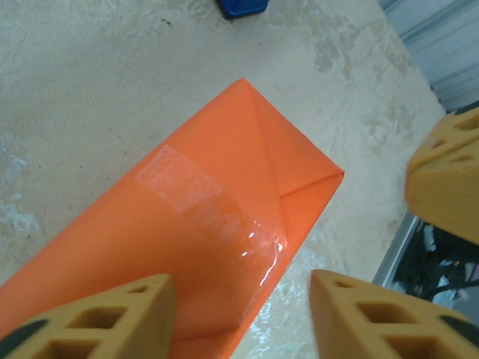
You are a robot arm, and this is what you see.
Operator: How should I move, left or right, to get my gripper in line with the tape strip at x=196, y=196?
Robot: Left
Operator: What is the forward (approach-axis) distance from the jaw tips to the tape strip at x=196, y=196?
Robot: 2.3 centimeters
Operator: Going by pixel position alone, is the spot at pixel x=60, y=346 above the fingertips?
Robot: No
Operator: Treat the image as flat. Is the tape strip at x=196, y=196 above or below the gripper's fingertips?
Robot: Above
